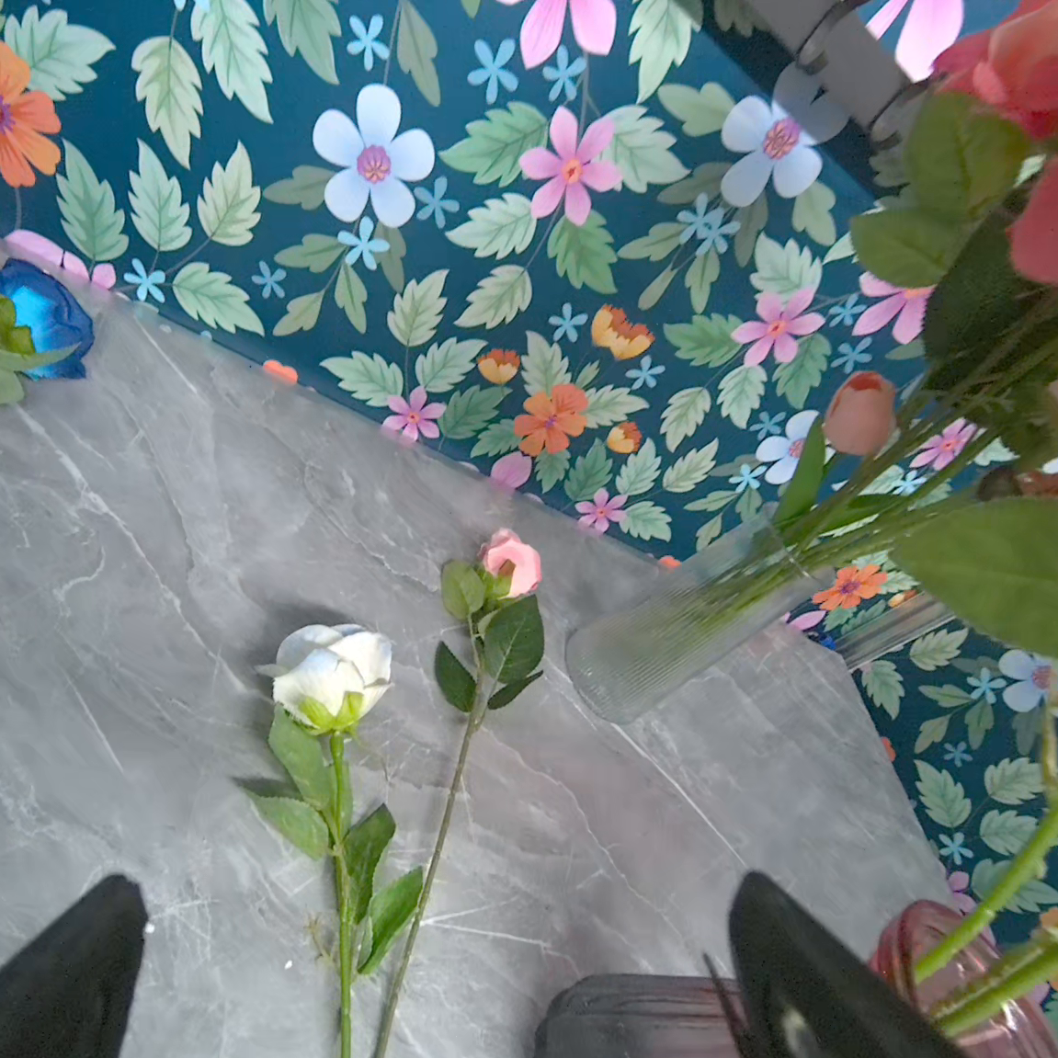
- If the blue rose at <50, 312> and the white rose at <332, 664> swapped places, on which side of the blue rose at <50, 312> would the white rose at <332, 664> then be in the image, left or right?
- left
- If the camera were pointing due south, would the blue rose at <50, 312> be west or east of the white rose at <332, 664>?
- east
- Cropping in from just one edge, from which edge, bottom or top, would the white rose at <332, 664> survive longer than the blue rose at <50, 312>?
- top
